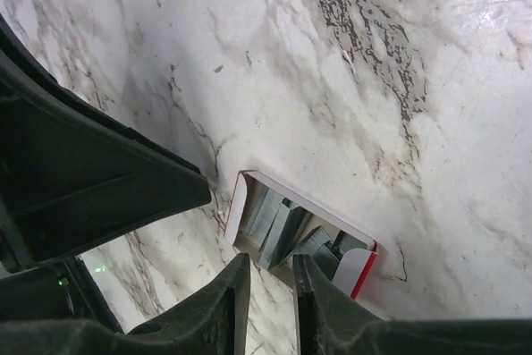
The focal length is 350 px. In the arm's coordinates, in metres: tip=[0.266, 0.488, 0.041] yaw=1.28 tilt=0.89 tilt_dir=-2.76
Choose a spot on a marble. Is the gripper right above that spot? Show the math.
Marble: at (416, 114)
Spot straight below the gripper: (293, 250)
Error right in the image ≈ 0.051 m
Error up in the image ≈ 0.058 m
Image right, in the arm's axes = (cos(yaw), sin(yaw)) = (cos(1.28), sin(1.28)) = (0.287, 0.958)
Image up, in the arm's axes = (-sin(yaw), cos(yaw)) = (-0.958, 0.287)
Move = error right × image right + error up × image up = 0.051 × (0.287, 0.958) + 0.058 × (-0.958, 0.287) = (-0.041, 0.066) m
Target = tip + move = (0.266, 0.488) + (-0.041, 0.066) = (0.225, 0.554) m
Distance to move = √((-0.041)² + 0.066²) = 0.078 m
Lined up (within 0.02 m)? 0.078 ≥ 0.02, so no
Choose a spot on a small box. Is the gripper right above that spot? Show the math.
Small box: at (274, 223)
Spot straight below the gripper: (293, 250)
Error right in the image ≈ -0.008 m
Error up in the image ≈ 0.011 m
Image right, in the arm's axes = (cos(yaw), sin(yaw)) = (cos(1.28), sin(1.28)) = (0.287, 0.958)
Image up, in the arm's axes = (-sin(yaw), cos(yaw)) = (-0.958, 0.287)
Move = error right × image right + error up × image up = -0.008 × (0.287, 0.958) + 0.011 × (-0.958, 0.287) = (-0.013, -0.005) m
Target = tip + move = (0.266, 0.488) + (-0.013, -0.005) = (0.253, 0.483) m
Distance to move = √((-0.013)² + (-0.005)²) = 0.014 m
Lined up (within 0.02 m)? 0.014 < 0.02, so yes
